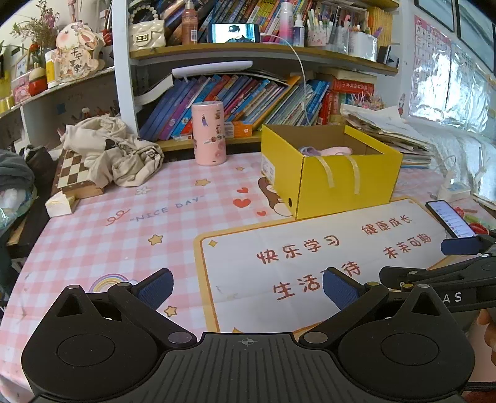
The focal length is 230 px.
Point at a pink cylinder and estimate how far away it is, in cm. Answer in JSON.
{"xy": [208, 133], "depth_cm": 55.0}
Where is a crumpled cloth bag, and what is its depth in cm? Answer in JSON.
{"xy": [115, 152], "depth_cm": 48.7}
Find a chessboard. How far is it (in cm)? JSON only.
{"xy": [73, 174], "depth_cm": 45.3}
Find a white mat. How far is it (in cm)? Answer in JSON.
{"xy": [310, 248], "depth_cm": 34.9}
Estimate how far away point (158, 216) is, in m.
0.416
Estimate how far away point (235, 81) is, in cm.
63.4
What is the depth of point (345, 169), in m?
0.364
